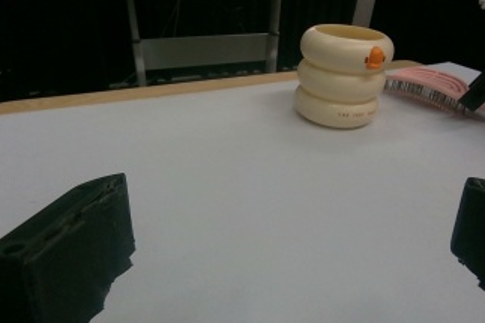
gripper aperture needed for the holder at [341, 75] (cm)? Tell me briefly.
Looks like 9.9 centimeters.
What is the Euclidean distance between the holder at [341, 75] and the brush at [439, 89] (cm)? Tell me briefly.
Roughly 18.2 centimeters.
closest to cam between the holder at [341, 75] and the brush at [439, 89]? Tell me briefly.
The holder is nearer.
